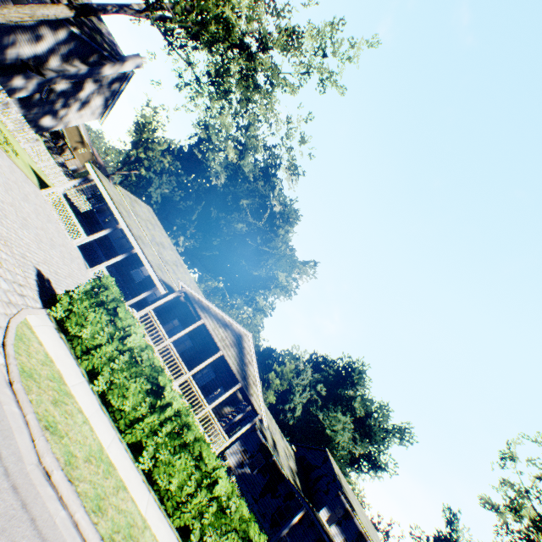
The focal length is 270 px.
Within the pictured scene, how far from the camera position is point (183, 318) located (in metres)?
21.8

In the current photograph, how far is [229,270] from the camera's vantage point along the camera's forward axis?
58625 millimetres

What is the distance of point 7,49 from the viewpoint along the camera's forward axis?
19875 mm

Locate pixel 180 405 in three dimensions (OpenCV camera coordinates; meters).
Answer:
(-2.76, 4.11, 8.30)

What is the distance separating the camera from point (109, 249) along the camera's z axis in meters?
21.1

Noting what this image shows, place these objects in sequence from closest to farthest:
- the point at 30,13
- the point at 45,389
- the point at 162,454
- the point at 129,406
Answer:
the point at 45,389
the point at 129,406
the point at 162,454
the point at 30,13

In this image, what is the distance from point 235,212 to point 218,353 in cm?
3286

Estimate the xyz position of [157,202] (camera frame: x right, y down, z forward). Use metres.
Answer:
(-20.77, -12.43, 49.41)

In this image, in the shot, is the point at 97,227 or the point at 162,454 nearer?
the point at 162,454

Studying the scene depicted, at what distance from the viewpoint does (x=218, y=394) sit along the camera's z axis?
28.3m

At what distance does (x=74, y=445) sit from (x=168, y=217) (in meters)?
48.8

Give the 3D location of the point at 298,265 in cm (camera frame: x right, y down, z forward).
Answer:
(533, -107, 5244)

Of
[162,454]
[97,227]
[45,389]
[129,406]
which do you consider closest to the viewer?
[45,389]

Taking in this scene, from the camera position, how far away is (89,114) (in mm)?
28219

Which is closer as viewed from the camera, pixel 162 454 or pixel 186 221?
pixel 162 454

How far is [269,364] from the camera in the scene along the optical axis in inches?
1919

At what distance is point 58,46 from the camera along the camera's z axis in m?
21.4

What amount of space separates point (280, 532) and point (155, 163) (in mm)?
46903

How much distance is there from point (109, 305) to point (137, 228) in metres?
15.0

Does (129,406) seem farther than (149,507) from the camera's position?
Yes

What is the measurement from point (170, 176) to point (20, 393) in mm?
48210

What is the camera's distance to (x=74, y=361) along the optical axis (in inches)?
290

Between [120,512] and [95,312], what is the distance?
18.3 feet
